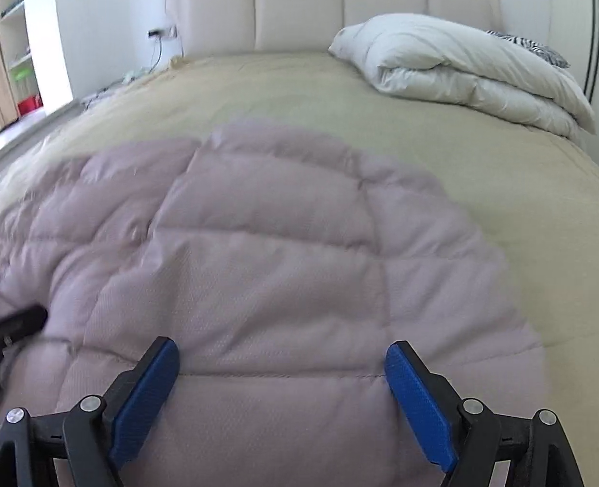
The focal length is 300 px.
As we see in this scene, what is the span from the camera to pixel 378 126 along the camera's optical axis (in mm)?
450

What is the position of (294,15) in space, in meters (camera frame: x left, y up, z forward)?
(0.005, 1.106, 1.132)

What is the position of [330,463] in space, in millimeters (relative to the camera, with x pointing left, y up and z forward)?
(-12, -72, 78)

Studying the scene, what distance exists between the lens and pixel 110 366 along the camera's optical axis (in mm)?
95

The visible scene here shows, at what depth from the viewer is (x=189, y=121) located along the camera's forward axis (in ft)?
1.512

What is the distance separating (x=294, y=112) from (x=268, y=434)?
1.659 ft

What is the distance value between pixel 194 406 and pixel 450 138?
0.515 m

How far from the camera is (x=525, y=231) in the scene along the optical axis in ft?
0.824

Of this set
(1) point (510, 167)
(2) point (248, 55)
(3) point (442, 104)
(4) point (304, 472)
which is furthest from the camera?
(2) point (248, 55)

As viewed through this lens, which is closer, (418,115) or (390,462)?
(390,462)

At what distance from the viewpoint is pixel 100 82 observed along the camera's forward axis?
136.4cm

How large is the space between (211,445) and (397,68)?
30.64 inches

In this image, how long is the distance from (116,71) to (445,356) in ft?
7.121

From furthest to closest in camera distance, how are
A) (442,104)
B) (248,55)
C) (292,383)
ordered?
(248,55)
(442,104)
(292,383)

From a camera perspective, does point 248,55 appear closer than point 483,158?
No

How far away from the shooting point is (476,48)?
54.3 cm

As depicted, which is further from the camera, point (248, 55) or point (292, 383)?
point (248, 55)

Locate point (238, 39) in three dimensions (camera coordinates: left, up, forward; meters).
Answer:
(0.286, 1.036, 1.226)

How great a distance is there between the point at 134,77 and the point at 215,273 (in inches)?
72.95

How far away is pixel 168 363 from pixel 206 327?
0.023 m

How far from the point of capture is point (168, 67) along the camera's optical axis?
112.3 cm

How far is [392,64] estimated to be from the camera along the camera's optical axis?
607 millimetres

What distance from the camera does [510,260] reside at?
0.218 meters
